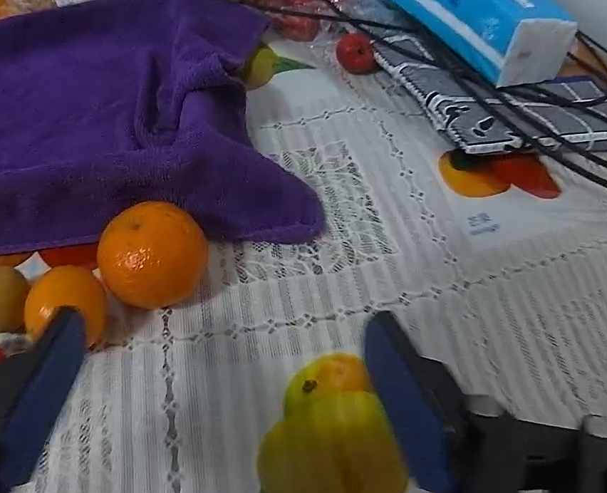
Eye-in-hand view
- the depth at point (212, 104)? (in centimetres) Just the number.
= 19.3
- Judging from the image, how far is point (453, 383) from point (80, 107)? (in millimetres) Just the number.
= 249
